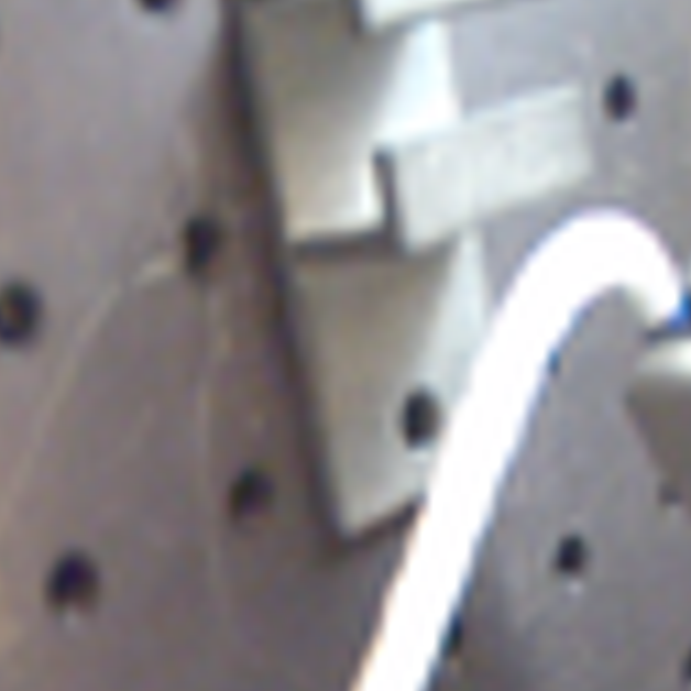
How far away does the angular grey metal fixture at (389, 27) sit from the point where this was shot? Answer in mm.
Around 121 millimeters.
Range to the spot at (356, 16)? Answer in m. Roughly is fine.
Around 0.12 meters.
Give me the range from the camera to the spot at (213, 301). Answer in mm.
Around 139 millimeters.
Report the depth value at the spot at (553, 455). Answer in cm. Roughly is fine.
Around 17 centimeters.
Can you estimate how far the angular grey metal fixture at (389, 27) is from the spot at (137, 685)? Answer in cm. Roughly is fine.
Around 6 centimeters.
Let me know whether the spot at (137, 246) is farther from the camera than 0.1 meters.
Yes.
